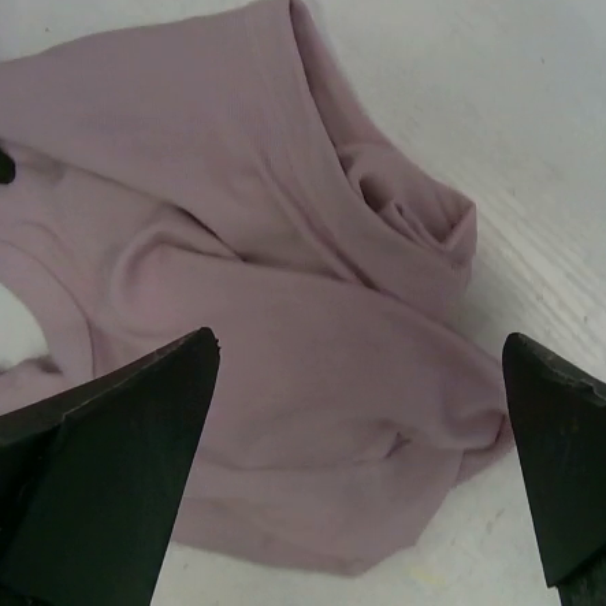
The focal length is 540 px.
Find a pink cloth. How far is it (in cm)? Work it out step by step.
Position in the image: (208, 181)
Endpoints: (170, 23), (256, 559)
Size in pixels = sqrt((256 - 170)^2 + (559 - 23)^2) = 543 px
Physical size ≈ 30.3 cm
Depth = focal length * physical size / size in pixels = 540 * 30.3 / 543 = 30.1 cm
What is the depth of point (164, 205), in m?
0.299
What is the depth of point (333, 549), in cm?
29.0
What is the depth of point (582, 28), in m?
0.261
